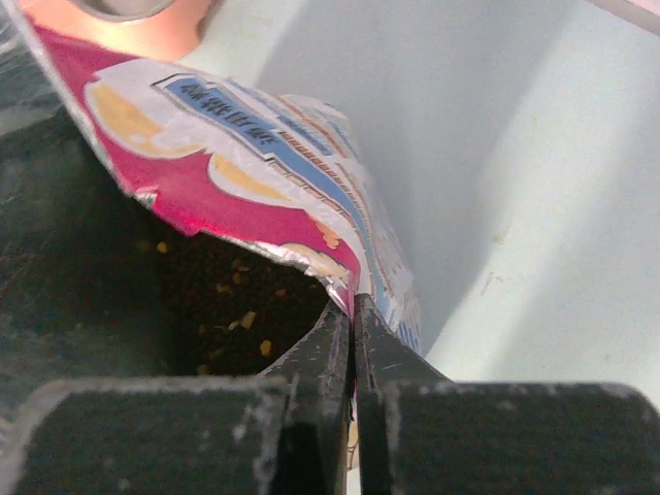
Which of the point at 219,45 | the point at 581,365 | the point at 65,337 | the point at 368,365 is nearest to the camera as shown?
the point at 368,365

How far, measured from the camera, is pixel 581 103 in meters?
0.44

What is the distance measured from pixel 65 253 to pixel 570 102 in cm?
46.5

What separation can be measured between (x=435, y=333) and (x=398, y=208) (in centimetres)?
13.0

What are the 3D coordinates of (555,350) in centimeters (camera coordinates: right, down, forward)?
(22.5, 10.2, 42.9)

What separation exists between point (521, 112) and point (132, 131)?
0.42 meters

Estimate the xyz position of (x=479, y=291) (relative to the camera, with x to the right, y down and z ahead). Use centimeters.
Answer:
(15.0, 4.4, 43.8)

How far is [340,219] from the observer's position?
138 mm

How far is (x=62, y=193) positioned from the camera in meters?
0.19

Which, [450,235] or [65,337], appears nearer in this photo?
[65,337]

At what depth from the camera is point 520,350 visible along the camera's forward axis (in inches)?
16.98

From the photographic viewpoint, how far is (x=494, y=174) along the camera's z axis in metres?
0.44

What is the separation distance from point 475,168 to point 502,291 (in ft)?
0.42

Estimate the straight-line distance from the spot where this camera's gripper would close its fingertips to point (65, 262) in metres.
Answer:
0.13

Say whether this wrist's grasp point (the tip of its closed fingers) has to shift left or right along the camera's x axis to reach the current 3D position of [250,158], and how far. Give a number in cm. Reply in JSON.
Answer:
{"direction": "left", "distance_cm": 3.2}

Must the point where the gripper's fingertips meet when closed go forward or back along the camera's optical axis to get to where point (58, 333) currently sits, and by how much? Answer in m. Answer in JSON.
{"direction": "forward", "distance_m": 0.040}

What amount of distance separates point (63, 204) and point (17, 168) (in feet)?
0.08

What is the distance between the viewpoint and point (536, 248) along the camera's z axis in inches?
17.18

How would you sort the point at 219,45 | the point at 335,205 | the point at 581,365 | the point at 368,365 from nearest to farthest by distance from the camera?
the point at 368,365, the point at 335,205, the point at 581,365, the point at 219,45

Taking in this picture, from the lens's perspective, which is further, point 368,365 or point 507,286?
point 507,286

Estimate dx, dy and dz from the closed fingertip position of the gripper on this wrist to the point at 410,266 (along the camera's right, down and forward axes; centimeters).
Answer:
(7.5, 0.1, 29.5)

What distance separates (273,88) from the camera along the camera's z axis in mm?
465

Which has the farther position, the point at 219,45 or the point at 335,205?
the point at 219,45

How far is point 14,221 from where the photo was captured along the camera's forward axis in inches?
6.99

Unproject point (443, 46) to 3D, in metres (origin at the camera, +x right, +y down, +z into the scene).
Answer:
(0.120, -0.210, 0.457)

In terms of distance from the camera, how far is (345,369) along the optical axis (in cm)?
8.9

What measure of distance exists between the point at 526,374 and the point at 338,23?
1.343 ft
